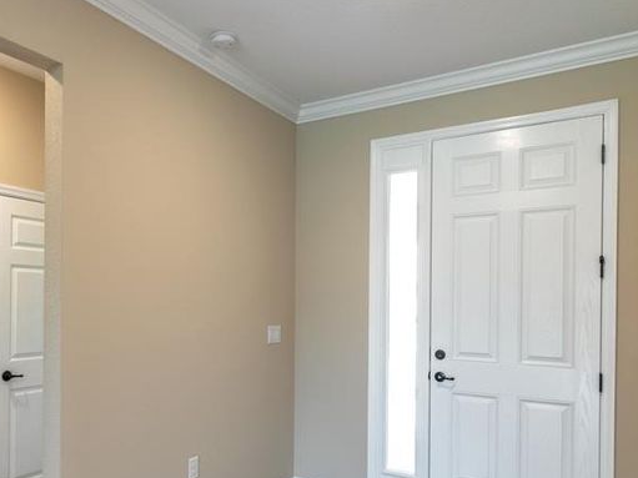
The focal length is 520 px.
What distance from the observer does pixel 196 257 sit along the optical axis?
293 centimetres

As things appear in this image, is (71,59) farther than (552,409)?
No

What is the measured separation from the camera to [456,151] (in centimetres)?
359

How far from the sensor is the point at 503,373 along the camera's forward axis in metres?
3.34

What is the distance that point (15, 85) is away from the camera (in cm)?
319

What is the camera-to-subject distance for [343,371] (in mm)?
3737

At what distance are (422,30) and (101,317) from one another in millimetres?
2216

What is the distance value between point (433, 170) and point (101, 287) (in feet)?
7.55

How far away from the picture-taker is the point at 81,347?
2118 millimetres

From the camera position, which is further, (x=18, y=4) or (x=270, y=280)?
(x=270, y=280)

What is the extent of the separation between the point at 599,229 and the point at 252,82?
220 centimetres

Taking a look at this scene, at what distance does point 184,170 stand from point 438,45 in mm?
1576

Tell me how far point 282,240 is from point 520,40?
1828 mm

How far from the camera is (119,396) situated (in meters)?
2.31

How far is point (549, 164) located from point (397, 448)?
2019 millimetres

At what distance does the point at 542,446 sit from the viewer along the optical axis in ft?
10.5

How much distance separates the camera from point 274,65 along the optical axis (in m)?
3.29

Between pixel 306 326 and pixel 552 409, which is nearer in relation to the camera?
pixel 552 409

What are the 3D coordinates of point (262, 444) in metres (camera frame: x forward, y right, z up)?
(3.45, -0.39, -1.43)

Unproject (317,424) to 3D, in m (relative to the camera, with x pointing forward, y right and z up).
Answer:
(3.78, -0.02, -1.38)

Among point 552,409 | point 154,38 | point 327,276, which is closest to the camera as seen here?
point 154,38

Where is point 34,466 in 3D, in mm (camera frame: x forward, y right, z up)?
(3074, -1908, -1528)

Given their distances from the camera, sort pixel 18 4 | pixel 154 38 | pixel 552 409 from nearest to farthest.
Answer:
pixel 18 4, pixel 154 38, pixel 552 409
